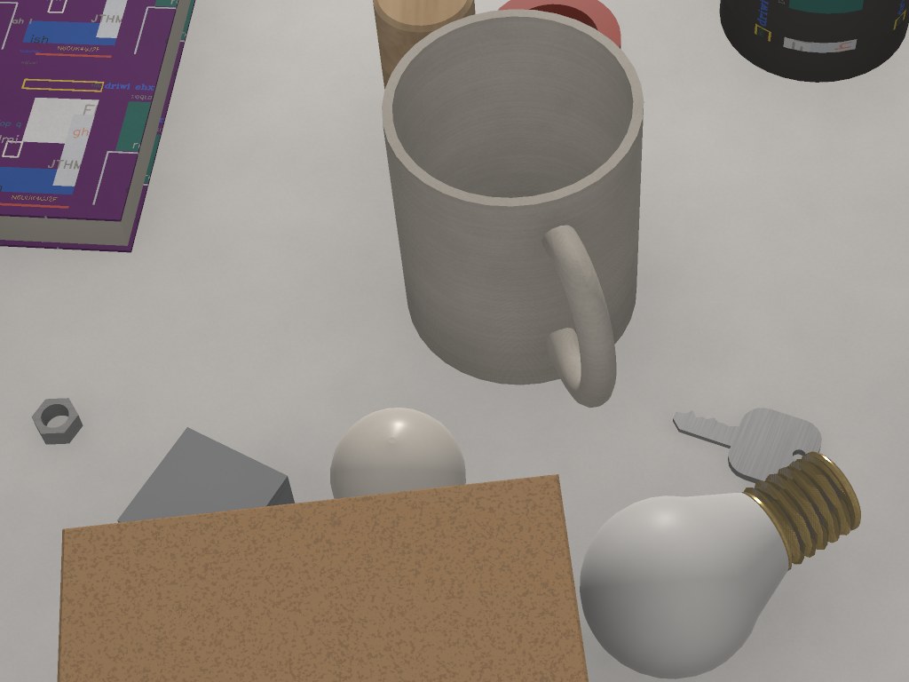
Depth comparison between the mug seen at [512, 140] and point [643, 599]: which is farther?
The mug seen at [512, 140] sits farther back.

Report the point-to-point distance between the mug seen at [512, 140] and the nut seen at [51, 412].
Roughly 0.170 meters in a straight line.

When you look at this photo, can you tell me which of the two, the bulb seen at [707, 566] or point [7, 108], is positioned farther away from the camera that took it?
Point [7, 108] is further away.

distance from camera to the key seen at [755, 440]?
I'd say 0.556 meters.

Any idea how far the key seen at [755, 440] is from point [7, 108]?
0.280 meters or so.

From this vantage point, how far off is the nut seen at [51, 412]?
Around 0.577 meters.

So how far away from us is point [627, 271] in this picture?
I'd say 0.559 meters.

